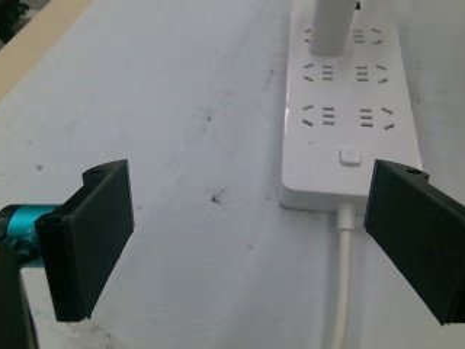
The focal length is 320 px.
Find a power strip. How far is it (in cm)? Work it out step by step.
Pixel: (350, 127)
Endpoints: (286, 101), (410, 109)
Size in pixels = √((410 − 286)² + (109 − 101)²) = 124 px
Real size ≈ 8.5 cm
Distance from the camera = focal length × real size / size in pixels = 320 × 8.5 / 124 = 21.9 cm
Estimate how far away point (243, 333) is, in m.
0.188
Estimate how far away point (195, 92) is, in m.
0.287
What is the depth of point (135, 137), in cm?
26.9
